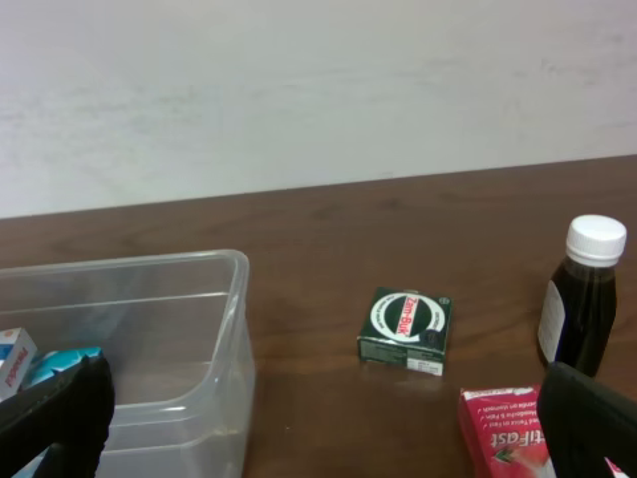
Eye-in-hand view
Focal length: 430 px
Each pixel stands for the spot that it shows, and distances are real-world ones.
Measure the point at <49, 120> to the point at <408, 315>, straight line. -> 517 millimetres
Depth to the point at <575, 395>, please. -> 82 millimetres
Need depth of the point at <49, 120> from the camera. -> 554 millimetres
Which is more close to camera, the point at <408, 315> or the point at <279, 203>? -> the point at <408, 315>
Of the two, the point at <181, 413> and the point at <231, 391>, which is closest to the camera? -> the point at <181, 413>
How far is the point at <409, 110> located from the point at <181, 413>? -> 479 millimetres
